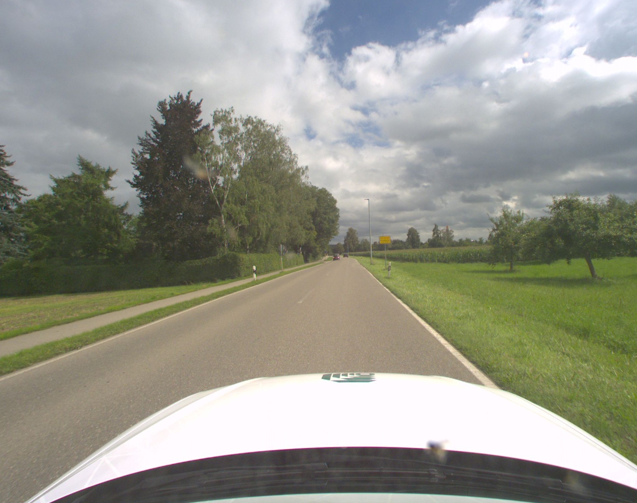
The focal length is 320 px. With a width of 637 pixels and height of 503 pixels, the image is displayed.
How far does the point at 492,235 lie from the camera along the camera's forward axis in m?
25.7

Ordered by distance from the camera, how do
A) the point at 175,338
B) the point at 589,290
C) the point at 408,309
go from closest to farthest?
the point at 175,338, the point at 408,309, the point at 589,290

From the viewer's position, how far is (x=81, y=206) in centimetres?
3885

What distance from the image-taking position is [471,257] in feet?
137

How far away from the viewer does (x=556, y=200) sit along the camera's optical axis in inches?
712

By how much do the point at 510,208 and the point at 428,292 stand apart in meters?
19.0

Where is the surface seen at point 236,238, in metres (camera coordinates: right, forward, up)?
(-8.60, 35.45, 1.40)

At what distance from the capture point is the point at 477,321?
22.1 ft

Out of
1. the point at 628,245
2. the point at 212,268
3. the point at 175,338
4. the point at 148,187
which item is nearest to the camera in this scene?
the point at 175,338

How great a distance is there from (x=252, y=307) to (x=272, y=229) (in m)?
32.9

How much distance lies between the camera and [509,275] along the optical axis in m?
21.4

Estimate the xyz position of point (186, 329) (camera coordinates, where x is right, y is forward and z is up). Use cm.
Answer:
(-274, 705, -160)

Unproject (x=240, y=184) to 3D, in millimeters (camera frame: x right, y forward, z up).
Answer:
(-8709, 37454, 7482)

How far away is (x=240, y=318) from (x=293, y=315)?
4.19 ft

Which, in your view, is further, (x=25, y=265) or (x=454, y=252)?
(x=454, y=252)

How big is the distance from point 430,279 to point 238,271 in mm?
20172

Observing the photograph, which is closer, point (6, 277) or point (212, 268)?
point (212, 268)

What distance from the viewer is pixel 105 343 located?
20.9 feet

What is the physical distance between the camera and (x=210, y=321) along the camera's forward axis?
779 cm

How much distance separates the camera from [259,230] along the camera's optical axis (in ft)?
136

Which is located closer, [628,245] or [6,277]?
[628,245]

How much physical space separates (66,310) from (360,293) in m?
15.0

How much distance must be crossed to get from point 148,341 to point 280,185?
46.5 m
